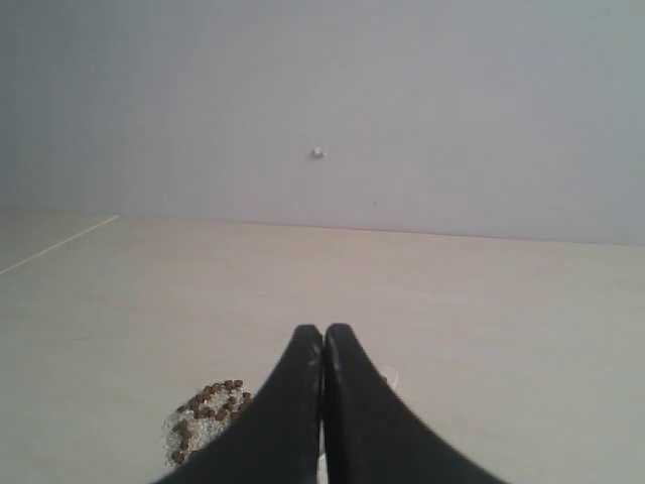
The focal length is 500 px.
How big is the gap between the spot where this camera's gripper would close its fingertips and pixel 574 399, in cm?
35.4

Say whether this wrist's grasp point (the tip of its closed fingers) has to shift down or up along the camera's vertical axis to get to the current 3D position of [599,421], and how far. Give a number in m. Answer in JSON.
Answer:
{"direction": "down", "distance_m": 0.116}

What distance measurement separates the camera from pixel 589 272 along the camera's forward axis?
550mm

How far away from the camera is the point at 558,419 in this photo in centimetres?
37.7

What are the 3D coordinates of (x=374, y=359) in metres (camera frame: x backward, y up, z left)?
(-0.471, -0.130, -0.051)

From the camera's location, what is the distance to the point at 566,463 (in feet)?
1.123

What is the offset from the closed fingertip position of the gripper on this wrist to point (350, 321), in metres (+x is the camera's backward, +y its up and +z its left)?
(-0.415, -0.075, -0.032)

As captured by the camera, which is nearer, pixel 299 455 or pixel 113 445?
pixel 299 455

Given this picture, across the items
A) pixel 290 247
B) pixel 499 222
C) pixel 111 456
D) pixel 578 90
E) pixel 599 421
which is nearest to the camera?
pixel 599 421

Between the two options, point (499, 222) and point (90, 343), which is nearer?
point (90, 343)

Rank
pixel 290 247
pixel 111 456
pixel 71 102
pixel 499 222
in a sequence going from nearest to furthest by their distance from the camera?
pixel 111 456 → pixel 499 222 → pixel 290 247 → pixel 71 102

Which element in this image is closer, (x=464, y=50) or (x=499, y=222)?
(x=464, y=50)

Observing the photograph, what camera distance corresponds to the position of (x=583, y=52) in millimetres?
538

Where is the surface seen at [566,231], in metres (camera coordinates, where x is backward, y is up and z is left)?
(-0.628, -0.012, -0.309)

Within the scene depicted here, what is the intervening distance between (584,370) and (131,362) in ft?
1.423

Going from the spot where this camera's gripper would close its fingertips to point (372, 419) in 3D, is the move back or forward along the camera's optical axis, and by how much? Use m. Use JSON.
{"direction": "back", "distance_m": 0.041}

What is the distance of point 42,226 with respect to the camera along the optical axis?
100.1 centimetres

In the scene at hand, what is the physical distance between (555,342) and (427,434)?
43.6 cm

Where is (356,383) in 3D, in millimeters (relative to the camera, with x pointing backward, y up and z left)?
(-91, -30, -6)

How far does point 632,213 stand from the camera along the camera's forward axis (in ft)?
1.910

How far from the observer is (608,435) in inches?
14.07

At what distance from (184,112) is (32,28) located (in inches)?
15.14

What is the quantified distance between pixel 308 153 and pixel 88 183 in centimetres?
59.2

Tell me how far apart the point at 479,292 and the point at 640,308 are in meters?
0.148

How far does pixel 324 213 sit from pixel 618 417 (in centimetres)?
51.3

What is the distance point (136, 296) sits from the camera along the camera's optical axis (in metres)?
0.662

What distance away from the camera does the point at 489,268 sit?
1.938ft
